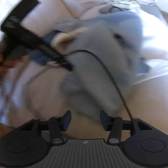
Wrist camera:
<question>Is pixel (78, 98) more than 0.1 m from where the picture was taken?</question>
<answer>Yes</answer>
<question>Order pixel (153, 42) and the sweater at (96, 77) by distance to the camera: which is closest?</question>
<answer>The sweater at (96, 77) is the nearer one.</answer>
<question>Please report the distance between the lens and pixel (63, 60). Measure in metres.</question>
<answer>0.176 m or so.</answer>
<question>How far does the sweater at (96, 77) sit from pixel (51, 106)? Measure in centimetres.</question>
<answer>Estimated: 16.7 cm.</answer>
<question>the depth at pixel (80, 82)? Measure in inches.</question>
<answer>Depth: 8.7 in.</answer>
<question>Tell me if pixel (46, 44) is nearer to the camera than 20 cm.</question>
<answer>Yes</answer>
